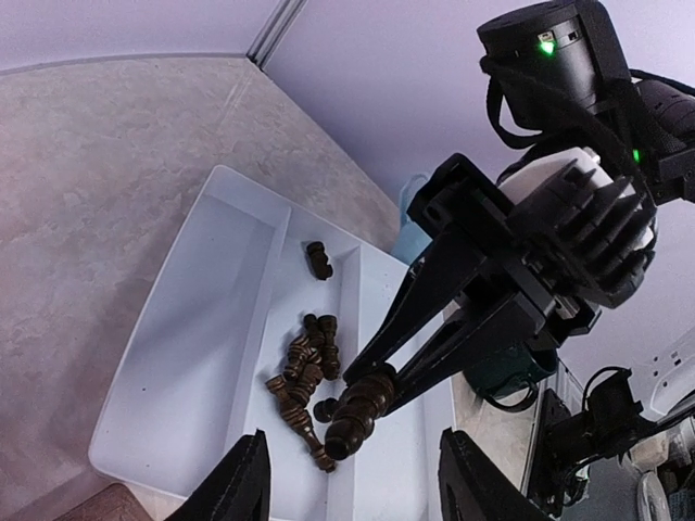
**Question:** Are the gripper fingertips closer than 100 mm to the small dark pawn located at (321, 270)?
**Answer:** No.

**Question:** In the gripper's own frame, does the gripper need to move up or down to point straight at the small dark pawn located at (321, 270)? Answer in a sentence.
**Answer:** In the gripper's own frame, pointing straight at the small dark pawn located at (321, 270) requires the gripper to move down.

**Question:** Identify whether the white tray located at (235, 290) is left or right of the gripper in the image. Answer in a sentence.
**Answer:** The white tray located at (235, 290) lies to the gripper's left.

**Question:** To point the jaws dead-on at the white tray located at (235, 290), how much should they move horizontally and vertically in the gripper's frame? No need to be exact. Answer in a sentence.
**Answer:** In gripper coordinates, pointing the fingers straight at the white tray located at (235, 290) calls for a shift of 0.09 m left and 0.07 m down.

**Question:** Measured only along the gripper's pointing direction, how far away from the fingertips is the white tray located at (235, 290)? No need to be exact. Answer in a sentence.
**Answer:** The along-axis distance from the fingertips to the white tray located at (235, 290) works out to 0.20 m.

